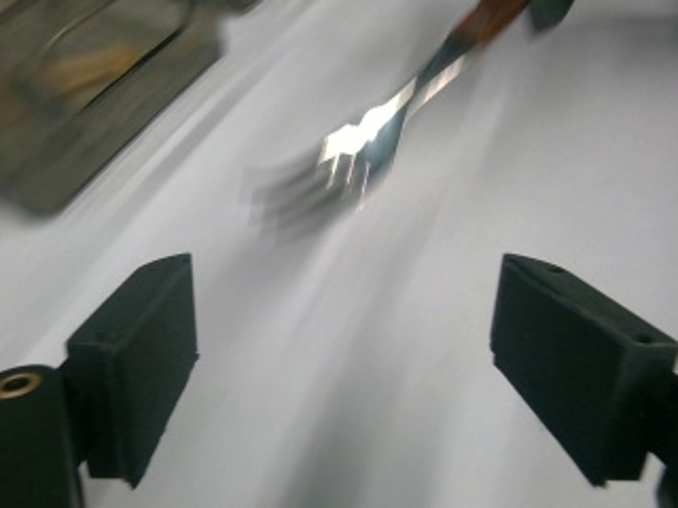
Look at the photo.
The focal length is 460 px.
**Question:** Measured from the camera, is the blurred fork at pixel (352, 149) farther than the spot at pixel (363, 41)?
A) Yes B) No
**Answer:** B

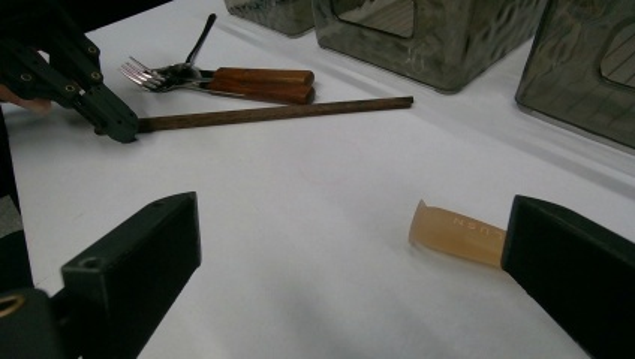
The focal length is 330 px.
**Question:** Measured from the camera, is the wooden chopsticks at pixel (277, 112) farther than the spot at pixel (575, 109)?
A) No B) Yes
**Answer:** B

